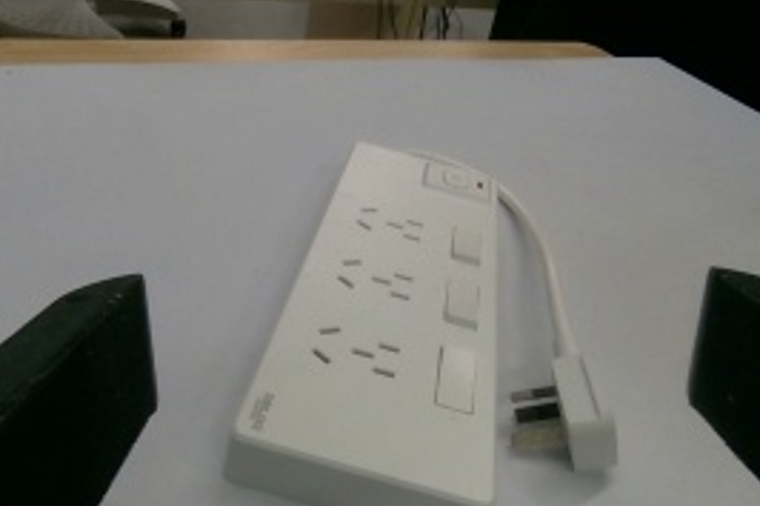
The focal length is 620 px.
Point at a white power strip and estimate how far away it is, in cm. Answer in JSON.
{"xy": [364, 435], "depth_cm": 19.9}
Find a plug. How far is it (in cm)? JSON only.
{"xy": [564, 418], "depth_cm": 22.0}
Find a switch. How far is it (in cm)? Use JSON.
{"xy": [455, 361], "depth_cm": 23.1}
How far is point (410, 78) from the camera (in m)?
0.509
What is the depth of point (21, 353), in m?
0.073
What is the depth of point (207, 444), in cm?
21.1
